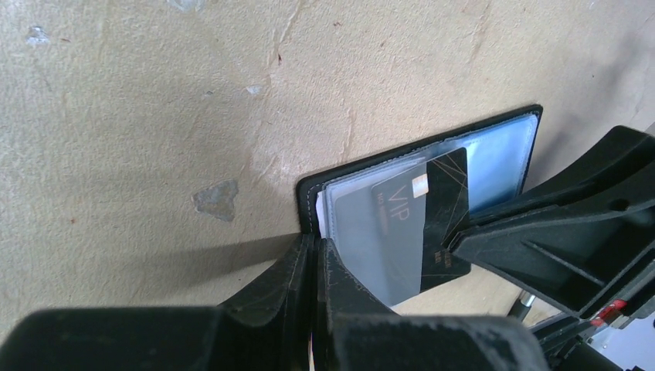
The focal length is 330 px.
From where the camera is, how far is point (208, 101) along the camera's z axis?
4.16 inches

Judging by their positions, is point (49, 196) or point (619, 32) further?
point (619, 32)

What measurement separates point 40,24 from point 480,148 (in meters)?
0.18

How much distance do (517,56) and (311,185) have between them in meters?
0.13

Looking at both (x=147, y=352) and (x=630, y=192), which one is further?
(x=630, y=192)

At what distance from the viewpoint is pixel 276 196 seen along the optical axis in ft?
0.44

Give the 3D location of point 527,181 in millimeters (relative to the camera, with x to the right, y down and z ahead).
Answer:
(137, -5, 232)

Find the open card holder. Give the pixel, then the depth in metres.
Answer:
(498, 158), 0.190 metres

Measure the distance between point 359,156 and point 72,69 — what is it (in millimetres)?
102

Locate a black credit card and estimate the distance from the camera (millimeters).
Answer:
[417, 224], 172 millimeters

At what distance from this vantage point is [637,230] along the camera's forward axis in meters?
0.17

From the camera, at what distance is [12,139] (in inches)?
3.36

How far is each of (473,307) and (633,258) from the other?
135 millimetres

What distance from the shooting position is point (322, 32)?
4.51 inches

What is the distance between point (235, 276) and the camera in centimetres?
14.0

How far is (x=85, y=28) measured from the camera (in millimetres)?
83

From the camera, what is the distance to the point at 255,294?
0.266 feet

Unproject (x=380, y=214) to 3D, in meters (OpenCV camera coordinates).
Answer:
(0.023, 0.012, 0.159)

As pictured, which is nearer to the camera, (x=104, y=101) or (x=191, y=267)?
(x=104, y=101)
